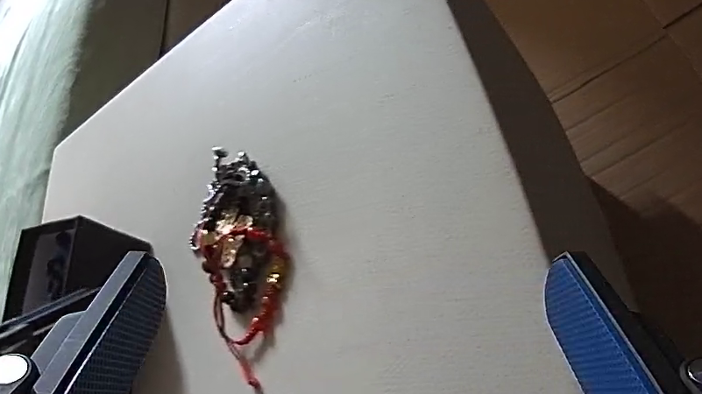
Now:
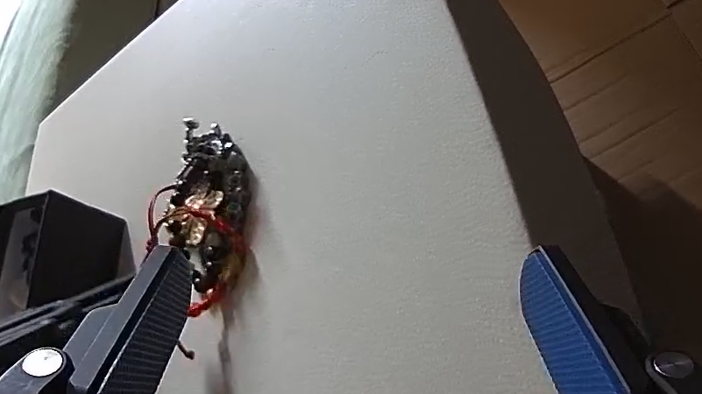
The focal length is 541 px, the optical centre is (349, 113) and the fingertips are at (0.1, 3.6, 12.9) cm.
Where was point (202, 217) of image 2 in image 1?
[233, 241]
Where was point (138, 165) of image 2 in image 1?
[168, 193]
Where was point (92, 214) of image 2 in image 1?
[121, 239]
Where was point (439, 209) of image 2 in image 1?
[460, 230]
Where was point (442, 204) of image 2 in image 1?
[462, 225]
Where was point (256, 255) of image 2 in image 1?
[285, 276]
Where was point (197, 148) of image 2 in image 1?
[226, 175]
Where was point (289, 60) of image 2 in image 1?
[314, 92]
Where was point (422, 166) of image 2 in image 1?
[444, 191]
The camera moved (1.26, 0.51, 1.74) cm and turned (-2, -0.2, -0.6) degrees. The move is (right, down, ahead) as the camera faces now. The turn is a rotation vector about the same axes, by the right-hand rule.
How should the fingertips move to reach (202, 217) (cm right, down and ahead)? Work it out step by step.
Same point in image 1: (233, 241)
Lens distortion: small
With the camera's turn undone = (233, 241) rotated by (2, 0.2, 0.6) degrees = (235, 220)
Shift in x = 235 - 202 = 33 px
Pixels from centre = 235 - 349 = -114 px
Depth = (focal length × move right - pixels from centre × move ahead) / shift = (541 × 1.26 - (-114) × 1.74) / 33 = (681.66 - (-198.36)) / 33 = 880.02 / 33 = 26.7 cm
Right of the camera ≈ -7.5 cm
Down from the camera ≈ 5.4 cm
From the fingertips = (right, down, depth) - fingertips = (-7.5, 5.4, 26.7) - (0.1, 3.6, 12.9) = (-7.6, 1.8, 13.8) cm
Between the fingers? no
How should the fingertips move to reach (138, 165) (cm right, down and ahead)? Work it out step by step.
Same point in image 1: (168, 193)
Lens distortion: too large to triangulate
Depth ≈ 34.8 cm
Right of the camera ≈ -14.4 cm
Down from the camera ≈ 3.6 cm
From the fingertips = (right, down, depth) - fingertips = (-14.4, 3.6, 34.8) - (0.1, 3.6, 12.9) = (-14.5, 0.0, 21.9) cm
Between the fingers? no
